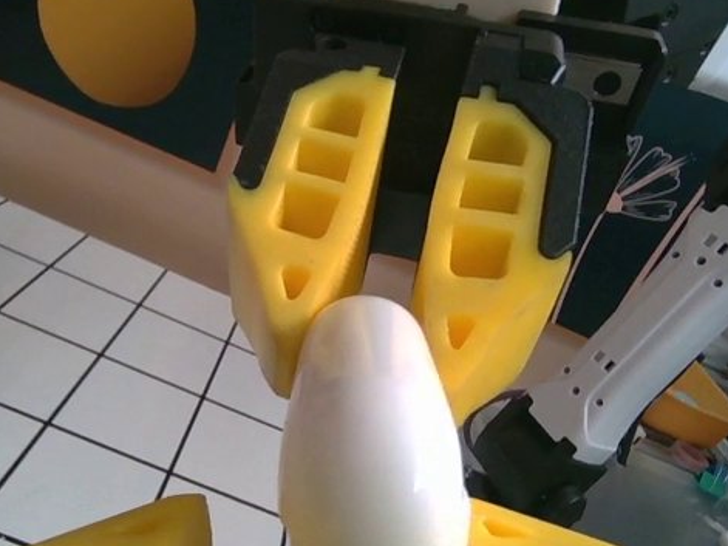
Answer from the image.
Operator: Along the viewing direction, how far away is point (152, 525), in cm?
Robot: 7.6 cm from the camera.
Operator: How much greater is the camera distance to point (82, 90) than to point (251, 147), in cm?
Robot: 57.3 cm more distance.
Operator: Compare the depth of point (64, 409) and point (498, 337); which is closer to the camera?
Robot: Pretty sure it's point (498, 337).
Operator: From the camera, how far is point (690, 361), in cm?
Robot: The depth is 43.5 cm.
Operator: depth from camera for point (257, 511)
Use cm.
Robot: Depth: 46.4 cm.
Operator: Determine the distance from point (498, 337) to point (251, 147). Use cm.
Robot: The distance is about 5.8 cm.
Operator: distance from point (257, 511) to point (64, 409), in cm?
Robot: That's roughly 17.3 cm.
